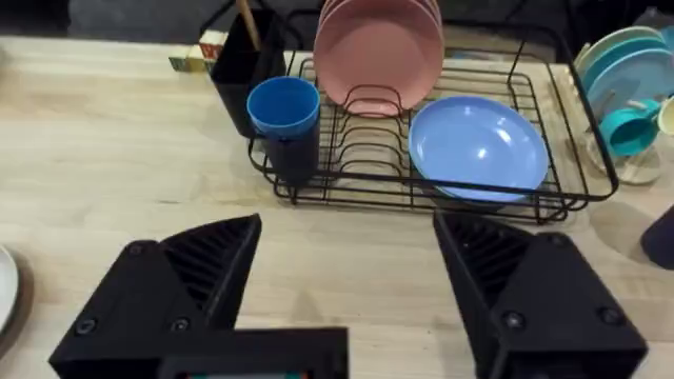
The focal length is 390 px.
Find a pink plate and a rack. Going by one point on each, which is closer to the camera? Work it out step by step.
Pink plate: pixel (377, 46), depth ~ 53.0 cm
Rack: pixel (369, 178), depth ~ 41.1 cm
Comparison: 41.1 < 53.0
Answer: rack
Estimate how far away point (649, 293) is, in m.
0.439
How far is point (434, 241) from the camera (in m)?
0.470
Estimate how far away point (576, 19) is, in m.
2.256
